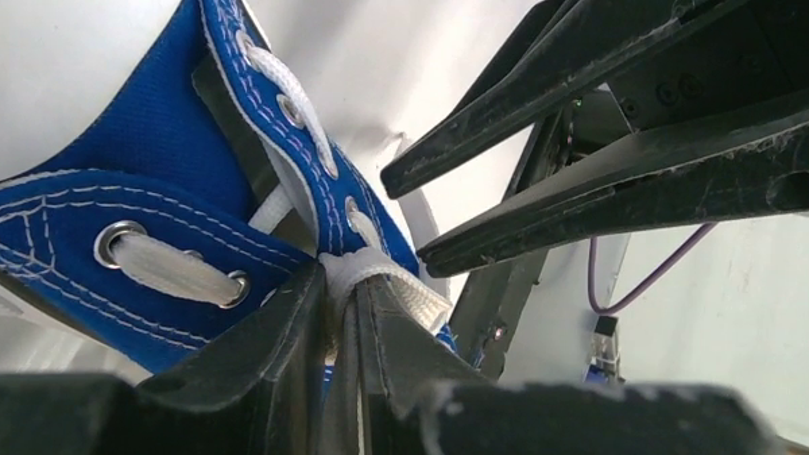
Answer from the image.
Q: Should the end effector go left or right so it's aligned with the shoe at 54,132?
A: Left.
